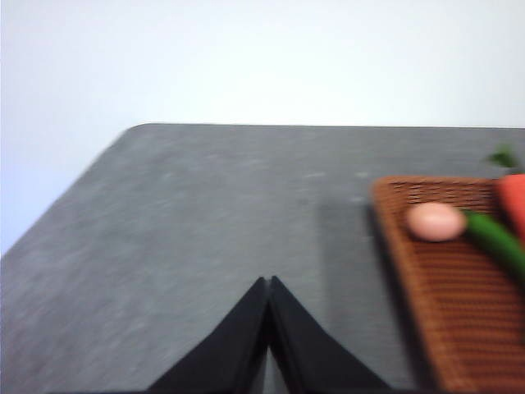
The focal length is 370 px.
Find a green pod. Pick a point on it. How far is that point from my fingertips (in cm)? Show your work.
Where the fingertips would meet: pixel (271, 286), depth ≈ 12.3 cm
Green pod: pixel (489, 234), depth ≈ 39.3 cm
Ahead = object depth - fingertip depth = 39.3 - 12.3 = 27.0 cm
Right of the fingertips ≈ 23.0 cm
Down from the fingertips ≈ 0.9 cm
Total distance = √(ahead² + right² + down²) = √(27.0² + 23.0² + 0.9²) = 35.5 cm
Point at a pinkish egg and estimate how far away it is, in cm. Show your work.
Position in the image: (435, 222)
Edge pixels: (436, 203), (436, 241)
Size in pixels = 241 - 203 = 38 px
Real size ≈ 4.3 cm
Distance from the camera = focal length × real size / size in pixels = 370 × 4.3 / 38 = 41.9 cm
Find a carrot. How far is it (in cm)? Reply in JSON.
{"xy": [511, 185], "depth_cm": 41.2}
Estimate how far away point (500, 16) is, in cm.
63.5
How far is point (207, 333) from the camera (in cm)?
34.3
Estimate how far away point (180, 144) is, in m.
0.698
